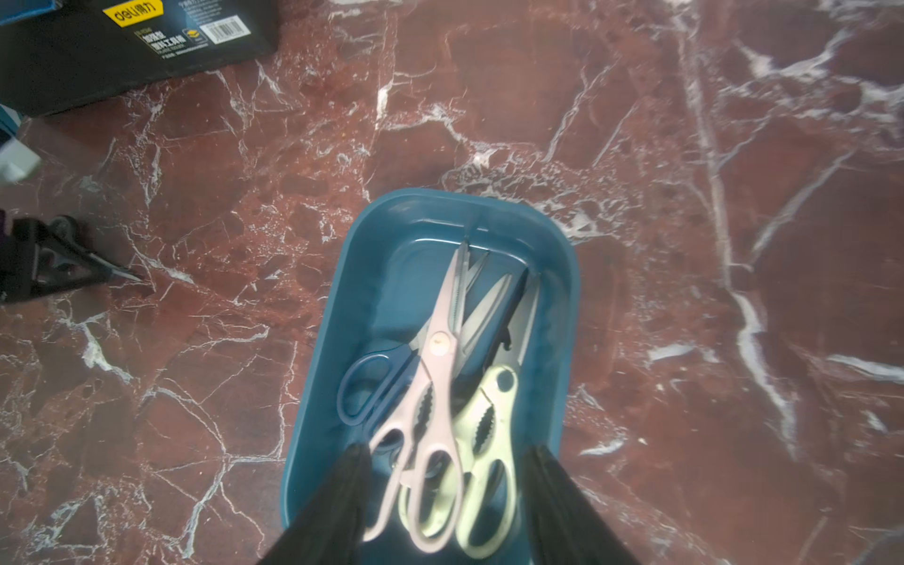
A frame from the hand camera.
Operator: How far should I advance the hand so its fingertips are level with the blue handle located at (400, 354)?
Robot: approximately 0.136 m
Operator: The blue handle located at (400, 354) - right of the hand or not? Return a boolean.
Robot: false
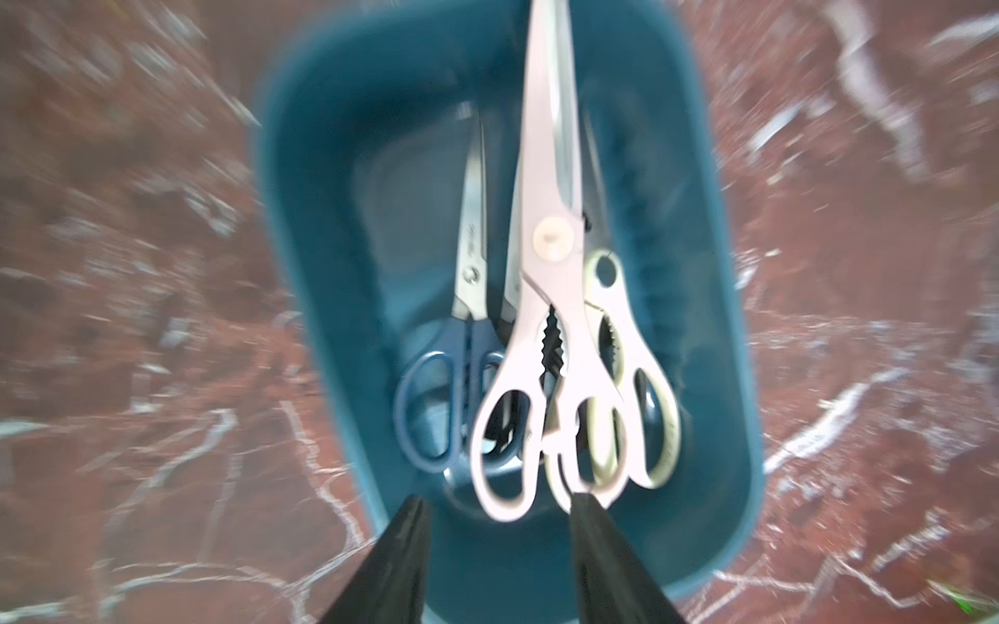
Operator: How far should I advance the hand so its fingertips are level with the rounded teal plastic storage box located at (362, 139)?
Robot: approximately 0.126 m
Operator: The blue-handled scissors located at (466, 343) - right of the hand or not? Return a boolean.
Robot: false
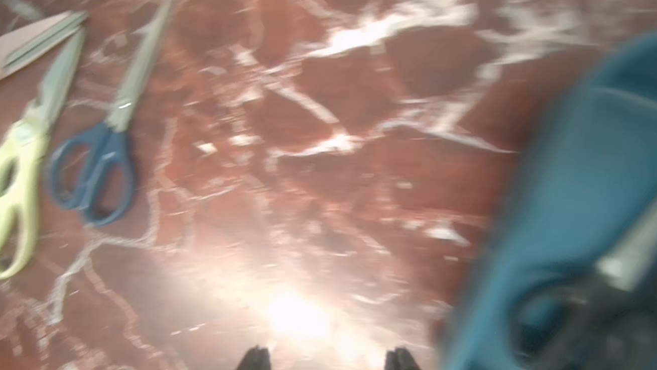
Operator: How far should I advance the hand so its fingertips are level with the blue-handled scissors located at (104, 140)?
Robot: approximately 0.171 m
Operator: The blue-handled scissors located at (104, 140) - right of the hand or not? Return a boolean.
Robot: false
